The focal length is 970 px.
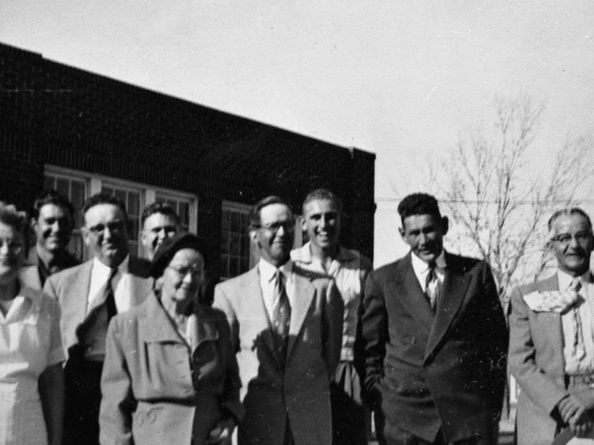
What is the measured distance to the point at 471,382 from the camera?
531 cm

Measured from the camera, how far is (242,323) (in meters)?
5.27

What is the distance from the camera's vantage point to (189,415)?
458 centimetres

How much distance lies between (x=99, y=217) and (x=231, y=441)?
149 cm

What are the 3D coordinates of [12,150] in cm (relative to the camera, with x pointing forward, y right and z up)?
(1124, -325, 83)

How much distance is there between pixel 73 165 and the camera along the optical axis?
39.1 ft

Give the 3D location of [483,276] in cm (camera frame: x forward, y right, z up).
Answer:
(555, 107, -31)

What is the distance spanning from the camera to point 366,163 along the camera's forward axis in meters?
16.2

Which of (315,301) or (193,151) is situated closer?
(315,301)

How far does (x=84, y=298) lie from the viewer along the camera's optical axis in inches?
208

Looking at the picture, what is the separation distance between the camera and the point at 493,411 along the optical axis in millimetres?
5313

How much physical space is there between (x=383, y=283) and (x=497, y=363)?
0.79 metres

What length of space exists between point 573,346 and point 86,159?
26.4ft

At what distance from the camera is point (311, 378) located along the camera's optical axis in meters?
5.25

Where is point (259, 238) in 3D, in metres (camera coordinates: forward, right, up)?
(5.43, -0.21, -0.09)

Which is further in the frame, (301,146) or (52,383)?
(301,146)

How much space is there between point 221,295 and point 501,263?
1032cm

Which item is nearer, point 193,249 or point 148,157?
point 193,249

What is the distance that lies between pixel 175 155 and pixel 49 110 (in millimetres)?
2074

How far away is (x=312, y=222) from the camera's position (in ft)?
19.2

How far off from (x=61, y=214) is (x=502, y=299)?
1176cm
